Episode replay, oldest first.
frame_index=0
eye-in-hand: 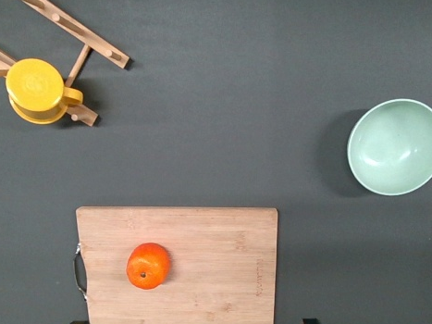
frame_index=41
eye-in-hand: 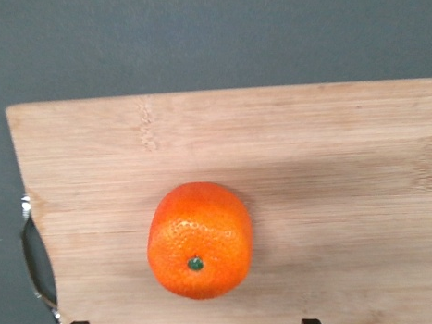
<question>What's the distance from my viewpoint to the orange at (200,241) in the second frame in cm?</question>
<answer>Roughly 20.0 centimeters.</answer>
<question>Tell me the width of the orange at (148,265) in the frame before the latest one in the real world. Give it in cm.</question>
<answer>Something like 6.6 centimeters.</answer>
